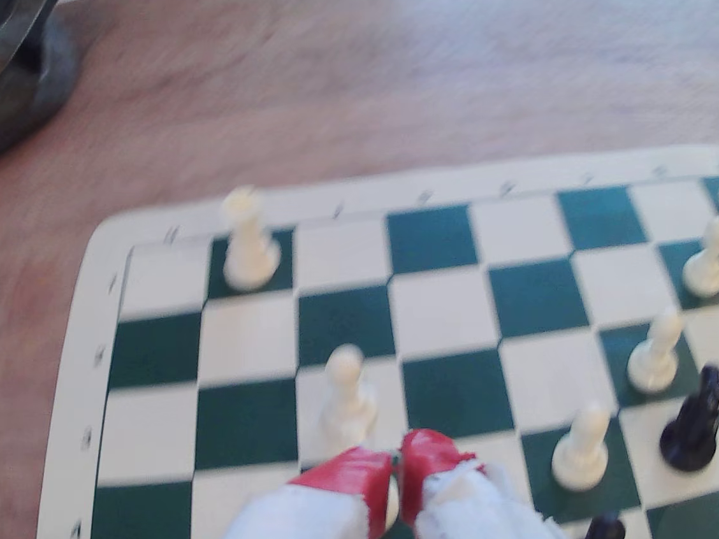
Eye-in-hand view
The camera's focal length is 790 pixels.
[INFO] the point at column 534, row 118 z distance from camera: 37.1 centimeters
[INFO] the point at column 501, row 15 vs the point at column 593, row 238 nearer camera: the point at column 593, row 238
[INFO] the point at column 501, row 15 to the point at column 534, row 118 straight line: 11.3 centimeters
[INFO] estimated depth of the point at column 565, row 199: 33.1 centimeters
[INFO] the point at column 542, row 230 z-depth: 32.0 centimeters
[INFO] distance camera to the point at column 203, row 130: 39.2 centimeters
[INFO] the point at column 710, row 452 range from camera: 23.1 centimeters
